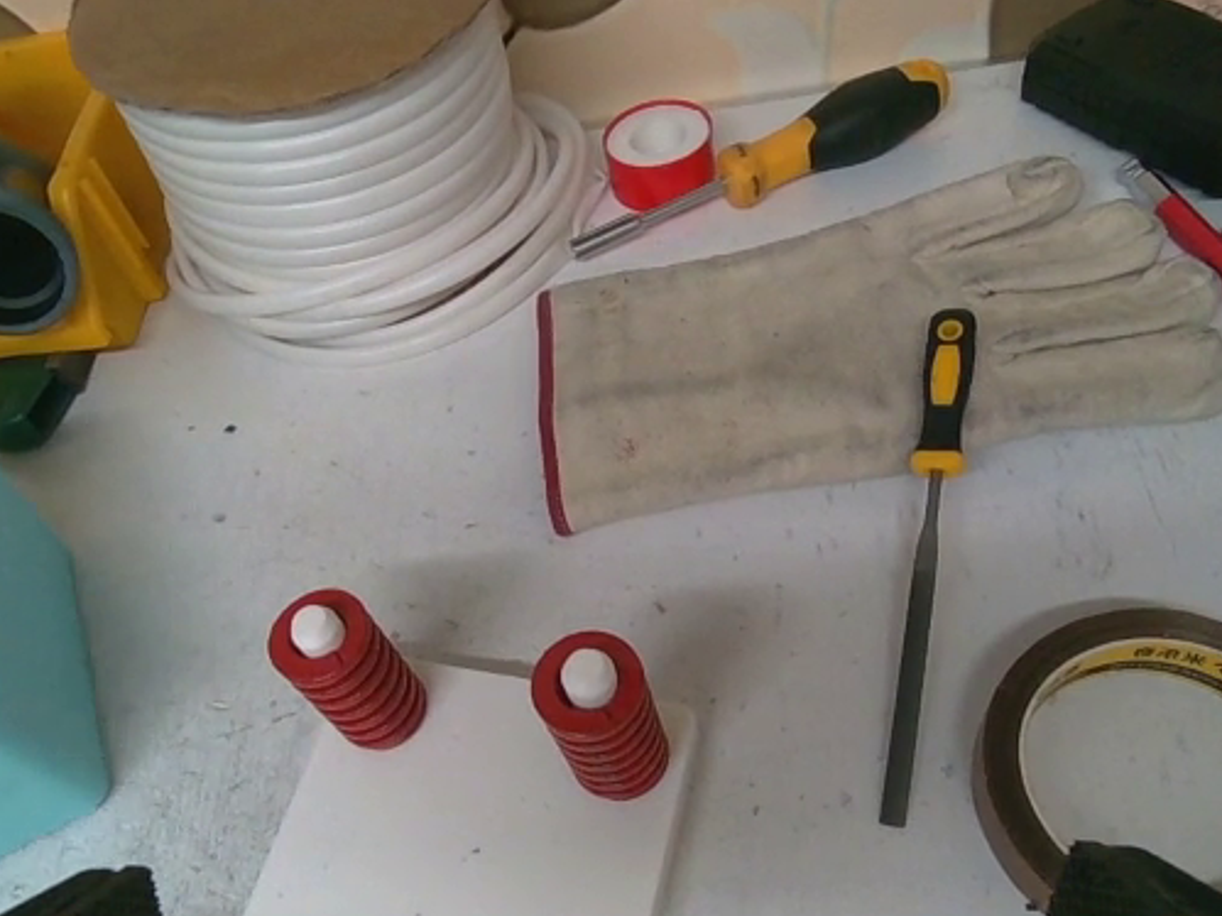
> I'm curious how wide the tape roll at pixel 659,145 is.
About 4.8 cm
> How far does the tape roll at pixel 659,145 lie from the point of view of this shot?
About 43.3 cm
